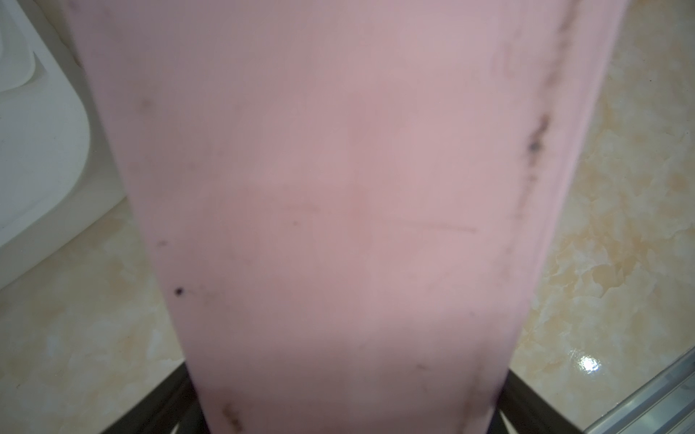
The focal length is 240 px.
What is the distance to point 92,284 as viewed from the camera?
0.699 ft

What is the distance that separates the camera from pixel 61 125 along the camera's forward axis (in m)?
0.153

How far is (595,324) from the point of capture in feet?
0.828

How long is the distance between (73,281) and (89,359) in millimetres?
64

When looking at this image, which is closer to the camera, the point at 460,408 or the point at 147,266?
the point at 460,408

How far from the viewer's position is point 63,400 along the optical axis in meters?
0.204

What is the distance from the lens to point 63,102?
155 millimetres

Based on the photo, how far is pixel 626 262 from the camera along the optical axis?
10.29 inches

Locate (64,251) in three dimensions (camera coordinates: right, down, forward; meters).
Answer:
(-0.245, 0.033, 0.213)

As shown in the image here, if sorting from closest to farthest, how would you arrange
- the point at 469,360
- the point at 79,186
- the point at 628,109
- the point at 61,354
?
1. the point at 469,360
2. the point at 79,186
3. the point at 61,354
4. the point at 628,109

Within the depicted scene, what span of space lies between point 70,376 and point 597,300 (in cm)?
50.2

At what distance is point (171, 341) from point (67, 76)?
0.661 ft

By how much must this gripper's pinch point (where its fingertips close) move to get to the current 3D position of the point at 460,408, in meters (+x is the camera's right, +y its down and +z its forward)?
(0.029, -0.005, -0.035)

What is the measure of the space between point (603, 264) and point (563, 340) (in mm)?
89

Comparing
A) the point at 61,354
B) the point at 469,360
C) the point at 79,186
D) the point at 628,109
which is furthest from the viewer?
the point at 628,109

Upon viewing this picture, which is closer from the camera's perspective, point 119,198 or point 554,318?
point 119,198

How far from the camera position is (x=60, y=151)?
5.97 inches

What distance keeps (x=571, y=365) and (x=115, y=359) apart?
430 millimetres

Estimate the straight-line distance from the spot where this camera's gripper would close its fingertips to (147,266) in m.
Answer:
0.215

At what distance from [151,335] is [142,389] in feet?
0.139

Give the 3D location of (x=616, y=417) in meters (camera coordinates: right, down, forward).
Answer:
(0.275, 0.195, 0.246)

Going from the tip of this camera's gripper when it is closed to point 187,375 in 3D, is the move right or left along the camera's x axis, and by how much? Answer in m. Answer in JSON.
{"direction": "left", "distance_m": 0.043}

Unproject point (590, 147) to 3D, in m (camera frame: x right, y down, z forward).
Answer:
(0.272, -0.066, 0.269)

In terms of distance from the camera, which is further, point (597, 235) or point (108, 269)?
point (597, 235)

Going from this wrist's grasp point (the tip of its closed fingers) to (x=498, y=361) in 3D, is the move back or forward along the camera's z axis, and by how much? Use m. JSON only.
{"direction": "back", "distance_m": 0.040}

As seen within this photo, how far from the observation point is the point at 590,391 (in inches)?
9.68

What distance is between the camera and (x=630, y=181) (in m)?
0.270
